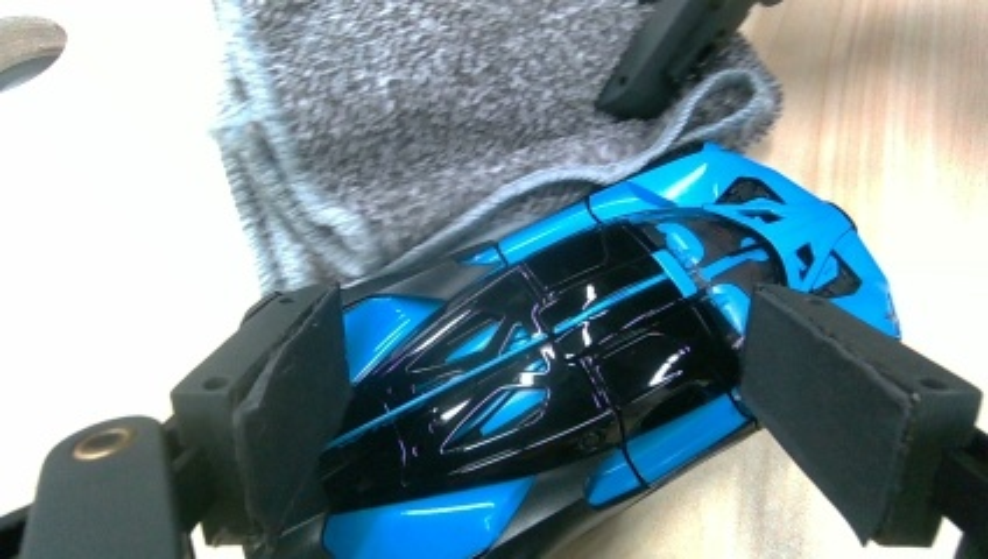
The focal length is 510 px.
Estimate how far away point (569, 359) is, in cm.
10.1
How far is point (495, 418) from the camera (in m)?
0.096
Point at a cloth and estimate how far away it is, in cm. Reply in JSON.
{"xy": [413, 131], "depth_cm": 12.8}
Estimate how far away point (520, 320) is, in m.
0.105
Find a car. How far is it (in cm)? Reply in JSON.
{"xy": [544, 352], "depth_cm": 10.1}
